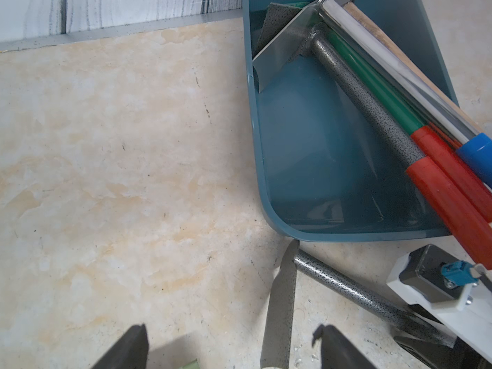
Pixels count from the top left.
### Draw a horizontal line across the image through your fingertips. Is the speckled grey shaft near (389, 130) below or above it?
above

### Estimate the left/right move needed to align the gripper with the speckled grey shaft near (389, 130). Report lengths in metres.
right by 0.178 metres

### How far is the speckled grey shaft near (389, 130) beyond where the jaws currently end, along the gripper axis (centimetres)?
about 19.8 centimetres

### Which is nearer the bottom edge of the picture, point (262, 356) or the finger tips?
point (262, 356)

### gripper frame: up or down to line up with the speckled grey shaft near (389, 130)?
up

